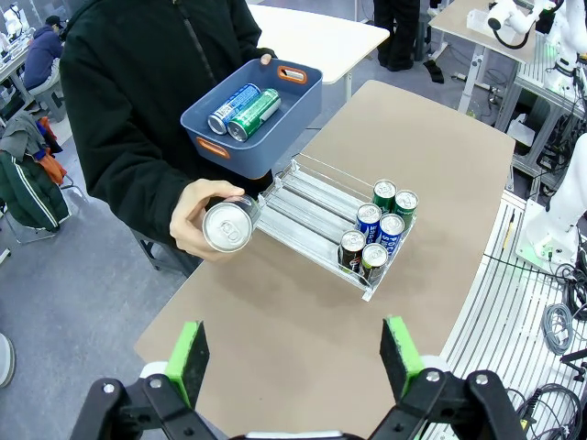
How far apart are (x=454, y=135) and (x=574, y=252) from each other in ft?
1.85

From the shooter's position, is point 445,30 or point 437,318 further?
point 445,30

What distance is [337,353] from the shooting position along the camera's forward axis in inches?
26.15

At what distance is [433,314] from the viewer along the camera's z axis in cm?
68.5

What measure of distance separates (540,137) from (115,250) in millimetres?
2776

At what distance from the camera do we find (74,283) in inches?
70.40

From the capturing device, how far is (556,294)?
2.556 feet

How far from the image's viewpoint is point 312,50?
1.32 m

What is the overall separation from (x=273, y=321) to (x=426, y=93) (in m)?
2.48

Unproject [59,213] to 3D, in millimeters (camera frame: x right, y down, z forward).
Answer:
(-1688, -63, 1937)

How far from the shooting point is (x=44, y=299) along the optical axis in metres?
1.73

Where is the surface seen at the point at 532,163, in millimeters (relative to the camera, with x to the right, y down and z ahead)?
(1560, -383, 1745)

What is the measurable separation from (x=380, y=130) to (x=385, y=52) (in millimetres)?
2098

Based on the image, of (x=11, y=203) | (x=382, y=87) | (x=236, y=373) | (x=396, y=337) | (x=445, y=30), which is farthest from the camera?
(x=11, y=203)

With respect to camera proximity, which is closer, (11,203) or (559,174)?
(11,203)

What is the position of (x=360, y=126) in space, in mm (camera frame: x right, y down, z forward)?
(212, -305, 1014)

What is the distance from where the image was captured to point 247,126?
25.32 inches

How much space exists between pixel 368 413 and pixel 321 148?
2.398 ft

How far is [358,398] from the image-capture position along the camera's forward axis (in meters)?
0.61

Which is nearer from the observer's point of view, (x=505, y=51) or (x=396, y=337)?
(x=396, y=337)

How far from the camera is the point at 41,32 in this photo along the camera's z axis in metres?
2.32

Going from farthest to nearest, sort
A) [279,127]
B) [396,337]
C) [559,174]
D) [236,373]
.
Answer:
1. [559,174]
2. [236,373]
3. [279,127]
4. [396,337]

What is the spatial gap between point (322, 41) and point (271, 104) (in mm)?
921
